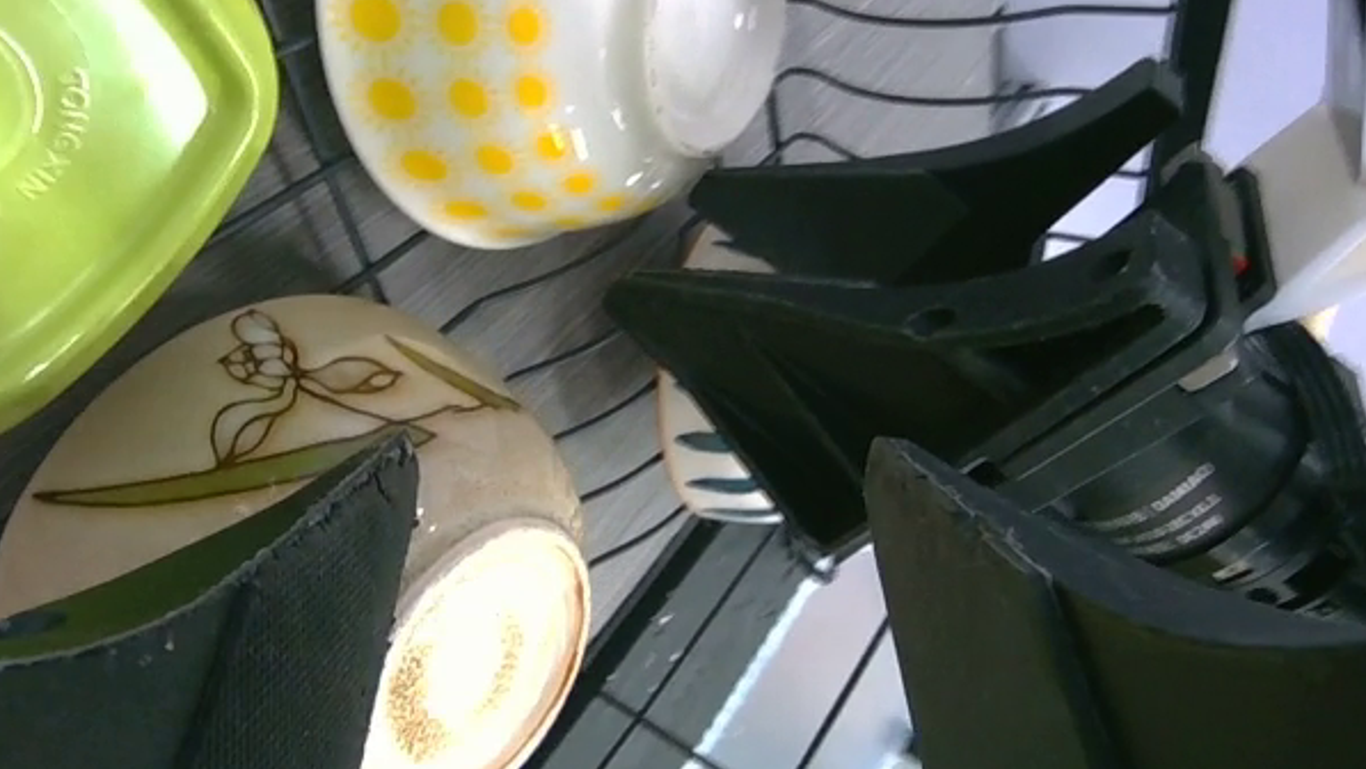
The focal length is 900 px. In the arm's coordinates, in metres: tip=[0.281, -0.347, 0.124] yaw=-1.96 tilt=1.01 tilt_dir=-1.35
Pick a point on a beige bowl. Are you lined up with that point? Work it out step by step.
Beige bowl: pixel (245, 406)
Where the gripper would land, going straight down: (469, 374)
Gap right in the image ≈ -0.037 m
Gap up in the image ≈ 0.003 m
Image right, in the arm's axes = (cos(yaw), sin(yaw)) = (cos(-1.96), sin(-1.96)) = (-0.379, -0.925)
Image up, in the arm's axes = (-sin(yaw), cos(yaw)) = (0.925, -0.379)
Move = gap right × image right + gap up × image up = -0.037 × (-0.379, -0.925) + 0.003 × (0.925, -0.379) = (0.017, 0.033) m
Goal = tip + move = (0.281, -0.347) + (0.017, 0.033) = (0.298, -0.314) m
Length of the move = √(0.017² + 0.033²) = 0.037 m
Lined up (within 0.02 m)? 0.037 ≥ 0.02, so no
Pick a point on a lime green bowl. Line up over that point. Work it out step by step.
Lime green bowl: pixel (104, 60)
Where the gripper would land, going straight down: (469, 374)
Gap right in the image ≈ -0.057 m
Gap up in the image ≈ 0.063 m
Image right, in the arm's axes = (cos(yaw), sin(yaw)) = (cos(-1.96), sin(-1.96)) = (-0.379, -0.925)
Image up, in the arm's axes = (-sin(yaw), cos(yaw)) = (0.925, -0.379)
Move = gap right × image right + gap up × image up = -0.057 × (-0.379, -0.925) + 0.063 × (0.925, -0.379) = (0.080, 0.029) m
Goal = tip + move = (0.281, -0.347) + (0.080, 0.029) = (0.361, -0.318) m
Length of the move = √(0.080² + 0.029²) = 0.085 m
Lined up to begin with (within 0.02 m)? 0.085 ≥ 0.02, so no
